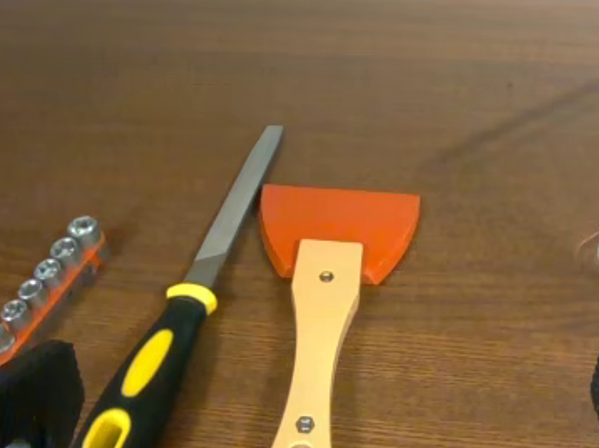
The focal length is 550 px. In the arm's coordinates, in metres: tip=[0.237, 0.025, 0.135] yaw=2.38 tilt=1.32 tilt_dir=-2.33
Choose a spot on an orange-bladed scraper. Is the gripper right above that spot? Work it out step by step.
Orange-bladed scraper: pixel (337, 233)
Going straight down, the gripper lands: below the image
Gap right in the image: about -0.003 m
Gap up in the image: about 0.164 m
Image right, in the arm's axes = (cos(yaw), sin(yaw)) = (cos(2.38), sin(2.38)) = (-0.724, 0.690)
Image up, in the arm's axes = (-sin(yaw), cos(yaw)) = (-0.690, -0.724)
Move = gap right * image right + gap up * image up = -0.003 * (-0.724, 0.690) + 0.164 * (-0.690, -0.724) = (-0.111, -0.121) m
Goal = tip + move = (0.237, 0.025) + (-0.111, -0.121) = (0.126, -0.096) m
Distance to move = sqrt((-0.111)^2 + (-0.121)^2) = 0.164 m
Lined up (within 0.02 m)? 0.164 >= 0.02, so no
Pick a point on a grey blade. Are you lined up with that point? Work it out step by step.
Grey blade: pixel (241, 198)
Going straight down, the gripper lands: below the image
Gap right in the image: about -0.063 m
Gap up in the image: about 0.198 m
Image right, in the arm's axes = (cos(yaw), sin(yaw)) = (cos(2.38), sin(2.38)) = (-0.724, 0.690)
Image up, in the arm's axes = (-sin(yaw), cos(yaw)) = (-0.690, -0.724)
Move = gap right * image right + gap up * image up = -0.063 * (-0.724, 0.690) + 0.198 * (-0.690, -0.724) = (-0.091, -0.187) m
Goal = tip + move = (0.237, 0.025) + (-0.091, -0.187) = (0.146, -0.162) m
Distance to move = sqrt((-0.091)^2 + (-0.187)^2) = 0.208 m
Lined up (within 0.02 m)? 0.208 >= 0.02, so no
